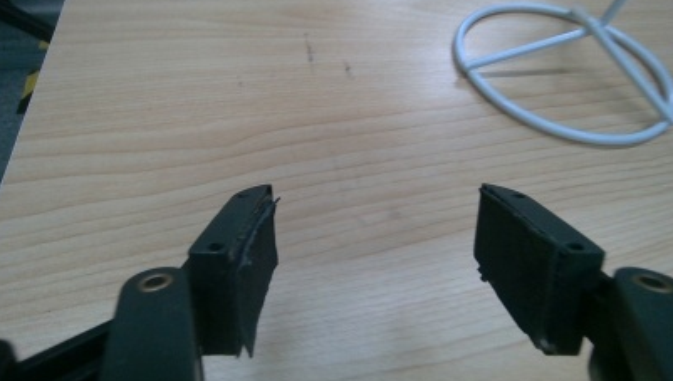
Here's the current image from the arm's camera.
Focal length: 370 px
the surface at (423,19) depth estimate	26 cm
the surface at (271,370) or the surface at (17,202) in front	the surface at (271,370)
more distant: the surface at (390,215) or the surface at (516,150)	the surface at (516,150)
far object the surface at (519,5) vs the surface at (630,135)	the surface at (519,5)
